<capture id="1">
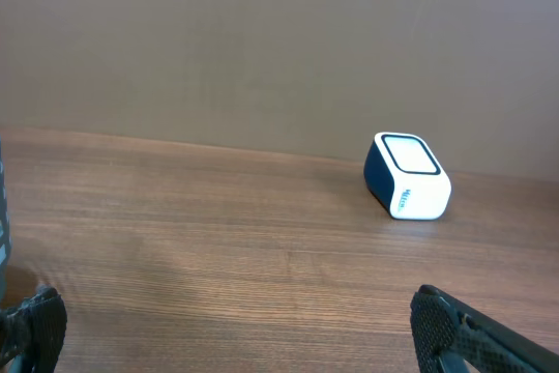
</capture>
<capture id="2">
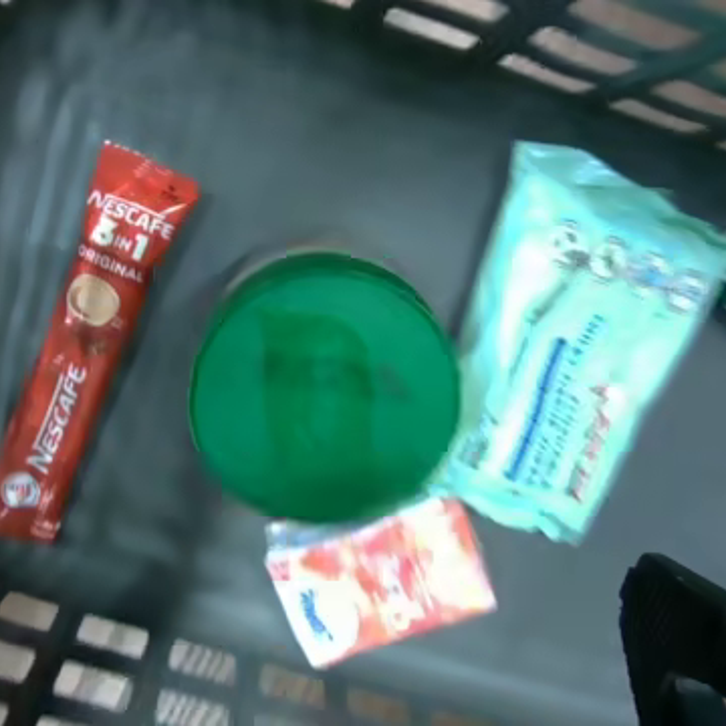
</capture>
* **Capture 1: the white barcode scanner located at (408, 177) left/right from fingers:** 23.0 cm to the right
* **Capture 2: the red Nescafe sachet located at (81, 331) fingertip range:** 16.8 cm
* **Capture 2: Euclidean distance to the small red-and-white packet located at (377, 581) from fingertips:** 16.8 cm
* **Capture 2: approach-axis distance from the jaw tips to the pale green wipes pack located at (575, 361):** 13.5 cm
